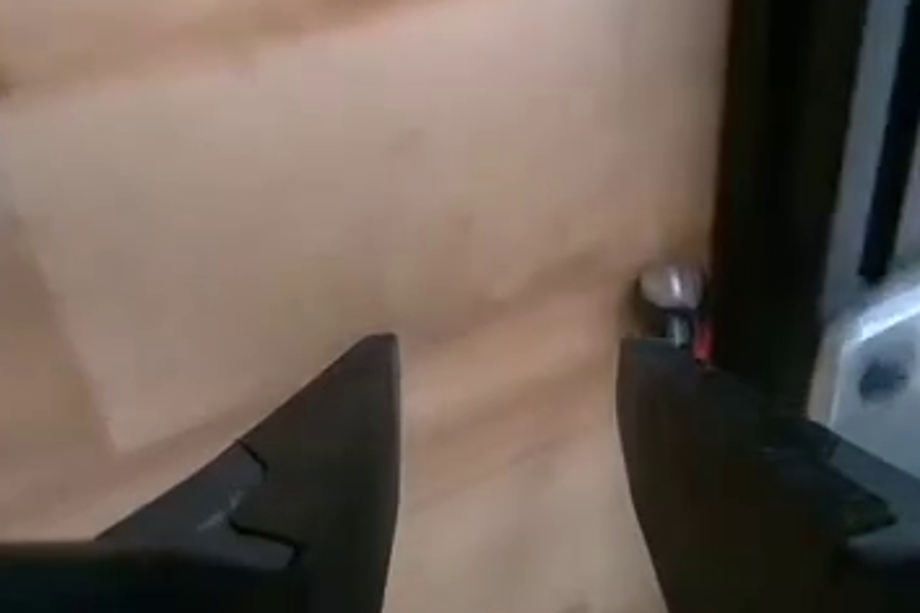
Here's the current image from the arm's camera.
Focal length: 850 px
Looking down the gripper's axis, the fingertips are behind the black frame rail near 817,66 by 0.7 cm.
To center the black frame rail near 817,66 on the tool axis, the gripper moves 3.5 cm right and 3.8 cm up.
